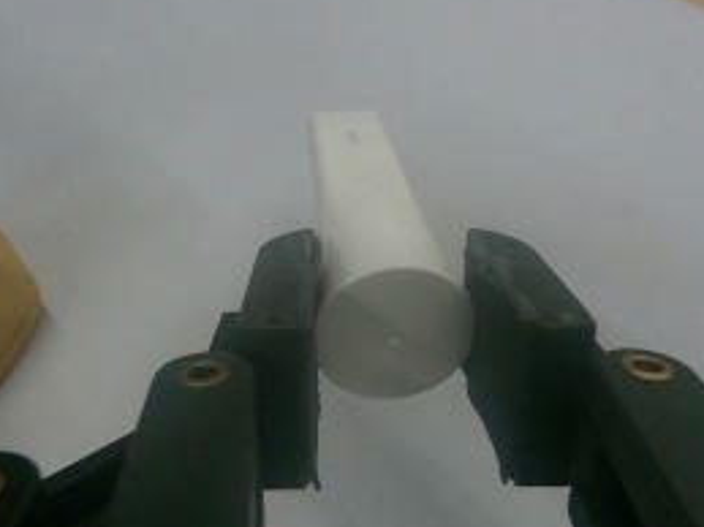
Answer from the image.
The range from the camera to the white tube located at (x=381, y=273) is 87 mm.
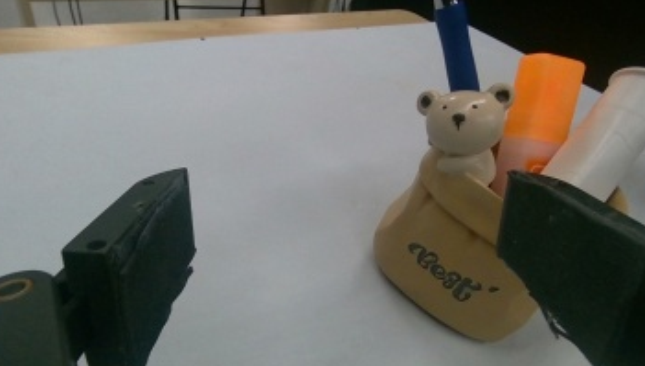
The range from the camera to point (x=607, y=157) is 157 mm.
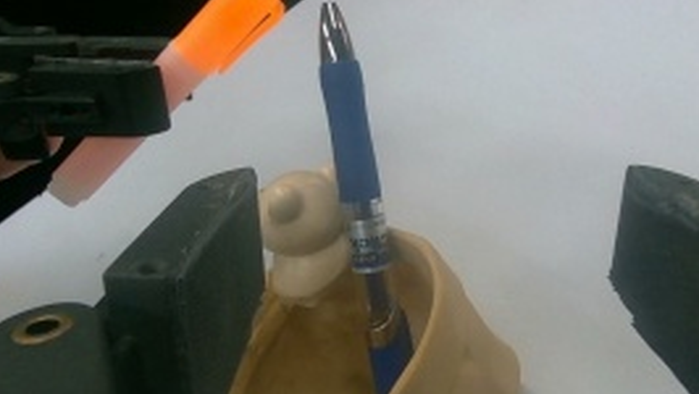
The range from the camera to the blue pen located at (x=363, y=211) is 158 mm.
